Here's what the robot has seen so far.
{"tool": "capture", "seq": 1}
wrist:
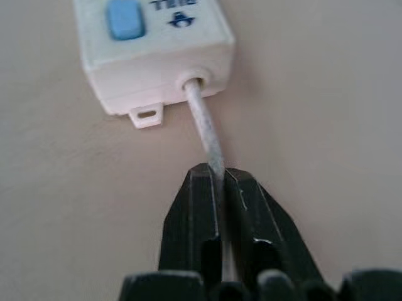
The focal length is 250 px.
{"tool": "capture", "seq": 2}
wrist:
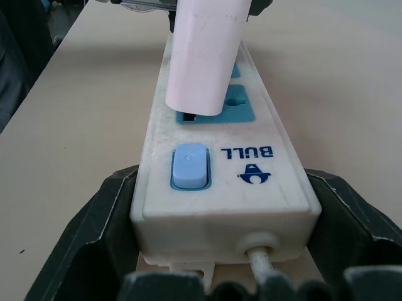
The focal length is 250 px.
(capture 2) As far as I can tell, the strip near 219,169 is 0.081 meters from the camera.
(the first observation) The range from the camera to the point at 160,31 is 0.103 meters.
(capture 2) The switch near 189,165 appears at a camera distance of 0.078 meters.
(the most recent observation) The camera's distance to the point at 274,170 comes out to 0.080 meters.
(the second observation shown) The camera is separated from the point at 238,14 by 0.079 meters.
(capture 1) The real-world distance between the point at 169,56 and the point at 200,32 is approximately 0.017 meters.
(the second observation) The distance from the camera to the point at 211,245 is 0.077 meters.
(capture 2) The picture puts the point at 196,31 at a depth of 0.081 meters.
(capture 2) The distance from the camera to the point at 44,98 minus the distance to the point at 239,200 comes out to 0.115 meters.
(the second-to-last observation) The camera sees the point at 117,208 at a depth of 0.105 meters.
